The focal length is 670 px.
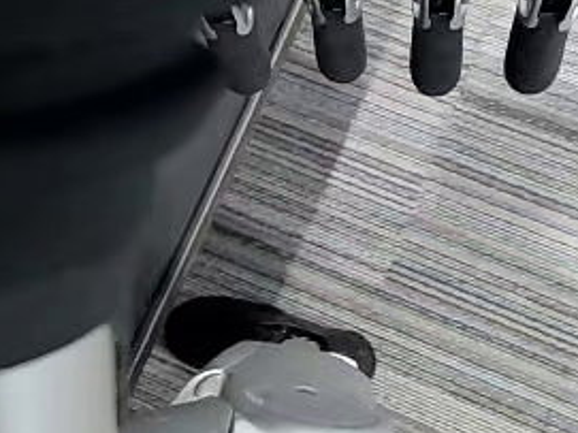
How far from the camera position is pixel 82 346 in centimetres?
8.6

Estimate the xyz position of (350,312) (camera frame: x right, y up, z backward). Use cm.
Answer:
(5.6, -8.7, -61.6)

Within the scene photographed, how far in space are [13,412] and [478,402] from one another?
550 mm

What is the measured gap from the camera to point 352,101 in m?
0.646

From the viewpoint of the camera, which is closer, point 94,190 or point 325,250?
point 94,190

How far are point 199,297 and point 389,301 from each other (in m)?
0.174

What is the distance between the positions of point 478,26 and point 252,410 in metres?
0.447

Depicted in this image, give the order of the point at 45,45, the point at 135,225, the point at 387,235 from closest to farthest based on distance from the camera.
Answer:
the point at 45,45 < the point at 135,225 < the point at 387,235

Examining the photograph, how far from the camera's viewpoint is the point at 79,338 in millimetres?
85

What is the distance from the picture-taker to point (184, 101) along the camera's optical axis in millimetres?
74

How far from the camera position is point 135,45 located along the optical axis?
66 mm

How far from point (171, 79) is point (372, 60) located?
1.969 feet

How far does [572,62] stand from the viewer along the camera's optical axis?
1.992 ft

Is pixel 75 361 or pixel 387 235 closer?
pixel 75 361

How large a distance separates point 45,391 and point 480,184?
562mm

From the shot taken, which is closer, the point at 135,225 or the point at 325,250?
the point at 135,225

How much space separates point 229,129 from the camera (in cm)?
39.8

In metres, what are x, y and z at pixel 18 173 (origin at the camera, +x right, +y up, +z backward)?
(-0.024, 0.004, -0.066)

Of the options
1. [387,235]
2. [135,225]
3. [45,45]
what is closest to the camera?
[45,45]

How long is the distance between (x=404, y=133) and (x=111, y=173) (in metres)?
0.577

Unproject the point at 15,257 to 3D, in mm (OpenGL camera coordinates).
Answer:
(-26, -4, -72)

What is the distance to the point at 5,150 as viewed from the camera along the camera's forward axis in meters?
0.064

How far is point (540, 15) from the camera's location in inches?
6.09
